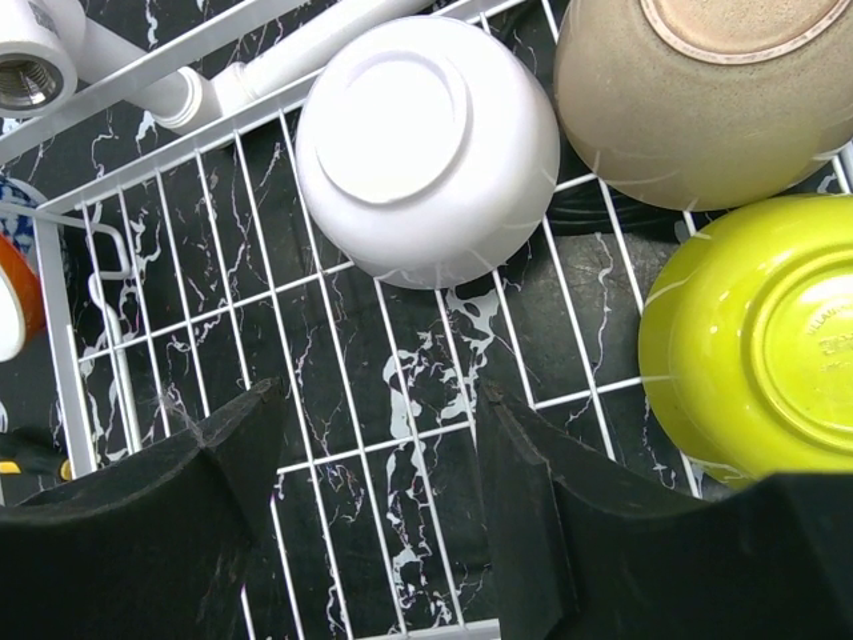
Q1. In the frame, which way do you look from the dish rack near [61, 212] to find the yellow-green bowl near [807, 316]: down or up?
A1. down

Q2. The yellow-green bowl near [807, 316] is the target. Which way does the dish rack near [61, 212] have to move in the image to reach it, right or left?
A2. right

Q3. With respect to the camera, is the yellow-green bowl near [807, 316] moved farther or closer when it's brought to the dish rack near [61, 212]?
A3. farther

